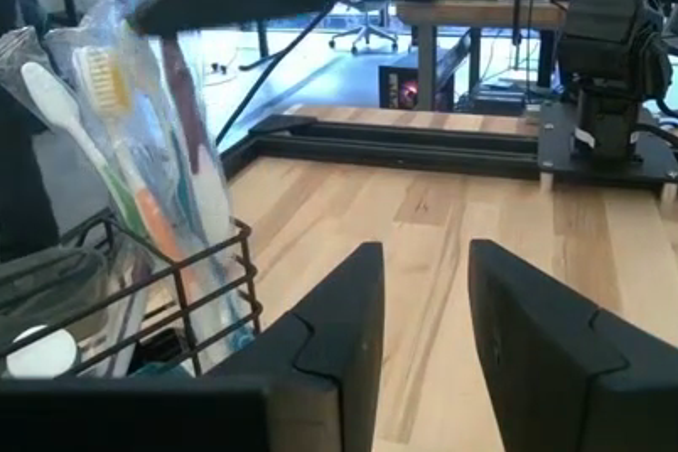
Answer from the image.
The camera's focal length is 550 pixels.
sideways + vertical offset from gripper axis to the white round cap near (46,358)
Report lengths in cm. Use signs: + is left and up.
+13.5, -8.2

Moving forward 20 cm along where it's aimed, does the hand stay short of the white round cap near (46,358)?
no

